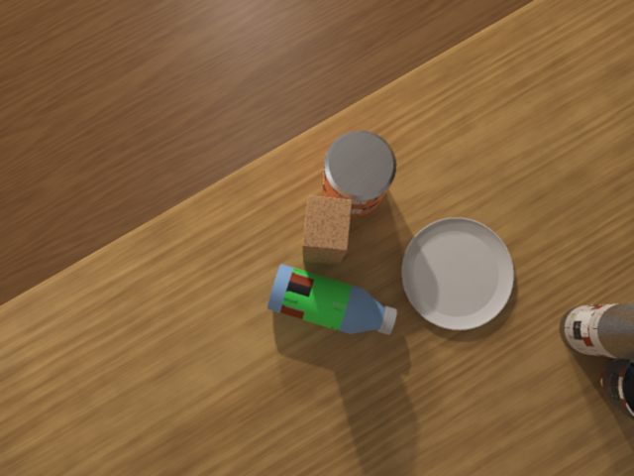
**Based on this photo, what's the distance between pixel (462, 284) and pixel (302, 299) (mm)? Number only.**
194

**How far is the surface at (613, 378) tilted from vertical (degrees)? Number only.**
5

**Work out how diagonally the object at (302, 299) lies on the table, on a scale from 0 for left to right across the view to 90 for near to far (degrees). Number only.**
17

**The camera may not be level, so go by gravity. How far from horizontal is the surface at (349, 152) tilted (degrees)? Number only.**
0

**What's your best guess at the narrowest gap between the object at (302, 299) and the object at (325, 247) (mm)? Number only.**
12

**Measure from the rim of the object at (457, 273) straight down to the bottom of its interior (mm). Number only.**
8

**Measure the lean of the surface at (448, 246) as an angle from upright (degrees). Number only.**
90

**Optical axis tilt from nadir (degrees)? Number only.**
7

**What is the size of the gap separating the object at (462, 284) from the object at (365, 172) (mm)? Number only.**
56

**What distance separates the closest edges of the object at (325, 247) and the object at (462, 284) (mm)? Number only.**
73

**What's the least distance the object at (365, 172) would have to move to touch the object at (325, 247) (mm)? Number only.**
10

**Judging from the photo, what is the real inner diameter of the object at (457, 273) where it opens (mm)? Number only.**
128

